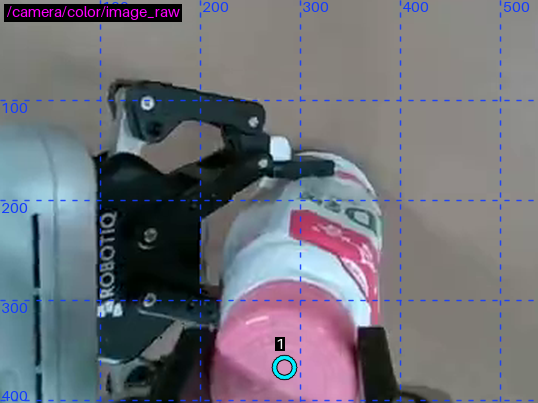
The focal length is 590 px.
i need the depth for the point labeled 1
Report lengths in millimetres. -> 145 mm
